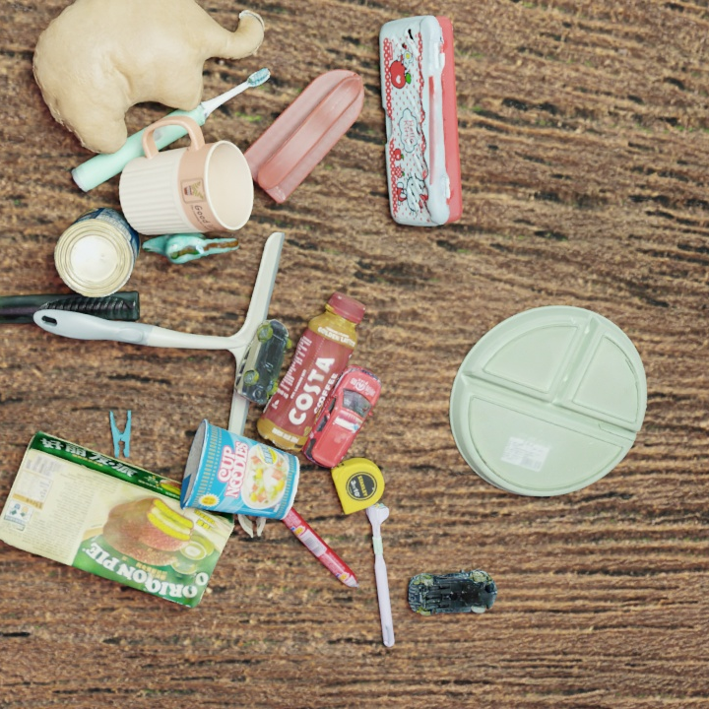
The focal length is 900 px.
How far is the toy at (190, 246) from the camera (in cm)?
91.2
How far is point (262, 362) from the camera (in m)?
0.95
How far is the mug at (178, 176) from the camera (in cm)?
87.4
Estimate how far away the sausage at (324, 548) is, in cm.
104.9
